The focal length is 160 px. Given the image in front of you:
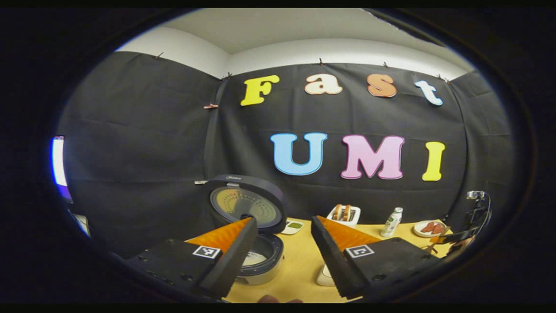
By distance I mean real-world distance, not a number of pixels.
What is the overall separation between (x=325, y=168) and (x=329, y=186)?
134 mm

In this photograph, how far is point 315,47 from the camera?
0.951 m

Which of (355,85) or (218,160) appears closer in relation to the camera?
(355,85)

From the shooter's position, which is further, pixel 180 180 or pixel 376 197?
pixel 180 180

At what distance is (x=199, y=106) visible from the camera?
1145 millimetres

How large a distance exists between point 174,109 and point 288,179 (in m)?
1.031

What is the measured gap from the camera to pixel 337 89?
33.36 inches

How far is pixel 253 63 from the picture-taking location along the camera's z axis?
1239mm

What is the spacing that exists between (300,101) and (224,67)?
119.8cm

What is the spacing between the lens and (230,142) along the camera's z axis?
1145mm

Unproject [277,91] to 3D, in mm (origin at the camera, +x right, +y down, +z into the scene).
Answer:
(-7, -536, 1025)

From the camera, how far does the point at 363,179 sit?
79.5 centimetres

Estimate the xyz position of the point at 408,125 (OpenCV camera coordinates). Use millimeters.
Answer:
(780, -215, 659)

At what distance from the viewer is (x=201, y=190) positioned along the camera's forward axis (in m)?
1.180

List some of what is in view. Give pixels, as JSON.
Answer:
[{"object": "rice cooker", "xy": [259, 256]}]

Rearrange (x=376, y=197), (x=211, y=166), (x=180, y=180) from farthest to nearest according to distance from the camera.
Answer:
(x=211, y=166)
(x=180, y=180)
(x=376, y=197)

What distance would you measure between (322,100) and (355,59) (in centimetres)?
50.9

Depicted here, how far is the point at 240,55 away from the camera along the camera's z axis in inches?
52.08
